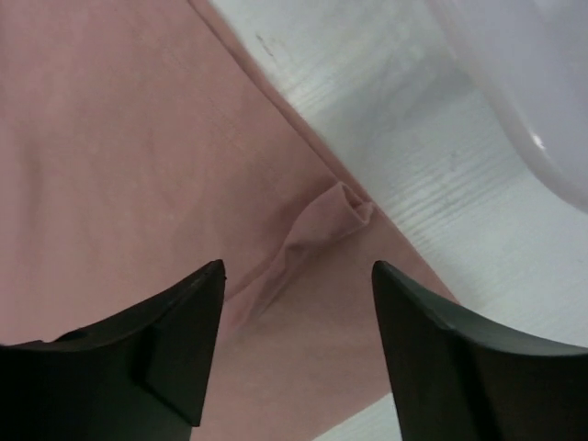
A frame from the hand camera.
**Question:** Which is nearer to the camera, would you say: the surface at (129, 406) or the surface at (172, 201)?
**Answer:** The surface at (129, 406).

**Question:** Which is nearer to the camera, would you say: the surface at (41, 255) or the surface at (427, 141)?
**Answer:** The surface at (427, 141).

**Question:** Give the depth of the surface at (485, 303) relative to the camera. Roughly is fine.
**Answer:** 18 centimetres.

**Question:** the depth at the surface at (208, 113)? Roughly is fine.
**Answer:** 17 centimetres.

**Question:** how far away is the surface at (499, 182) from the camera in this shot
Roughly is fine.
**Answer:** 17 centimetres.

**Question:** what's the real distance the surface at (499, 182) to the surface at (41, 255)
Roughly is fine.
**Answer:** 23 centimetres.

